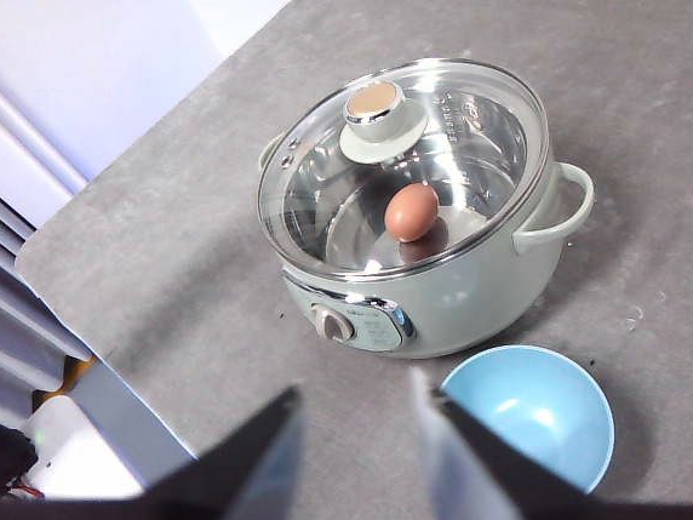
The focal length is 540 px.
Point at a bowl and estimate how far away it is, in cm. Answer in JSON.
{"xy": [527, 413], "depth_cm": 41.5}
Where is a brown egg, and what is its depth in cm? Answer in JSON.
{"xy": [412, 210], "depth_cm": 47.1}
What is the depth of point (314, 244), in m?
0.483
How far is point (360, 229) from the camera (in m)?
0.537
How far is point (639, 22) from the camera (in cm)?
64.7
